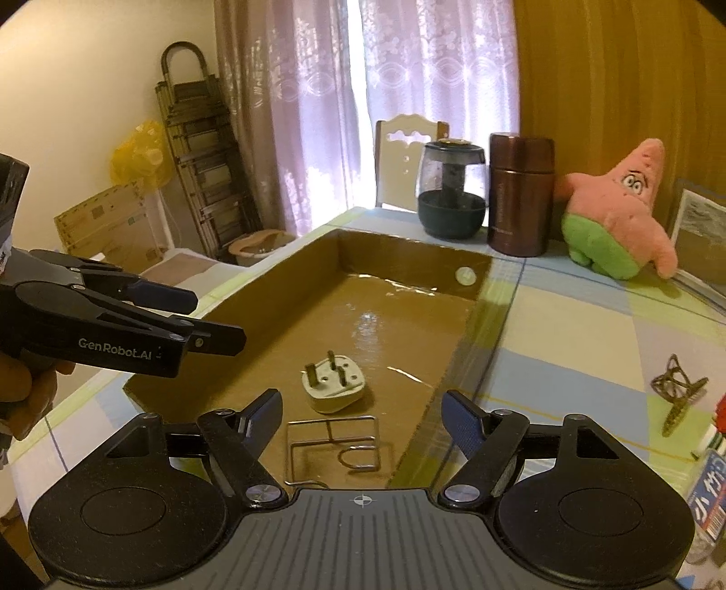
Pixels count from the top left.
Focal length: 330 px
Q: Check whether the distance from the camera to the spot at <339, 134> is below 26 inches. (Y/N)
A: N
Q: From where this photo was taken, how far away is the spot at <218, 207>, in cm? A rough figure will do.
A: 199 centimeters
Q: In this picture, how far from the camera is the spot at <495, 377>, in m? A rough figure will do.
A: 0.30 meters
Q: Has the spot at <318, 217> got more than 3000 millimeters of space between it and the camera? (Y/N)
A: N
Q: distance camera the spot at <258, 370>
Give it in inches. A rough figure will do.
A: 13 inches
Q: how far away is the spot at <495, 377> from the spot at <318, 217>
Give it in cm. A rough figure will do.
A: 174 centimeters
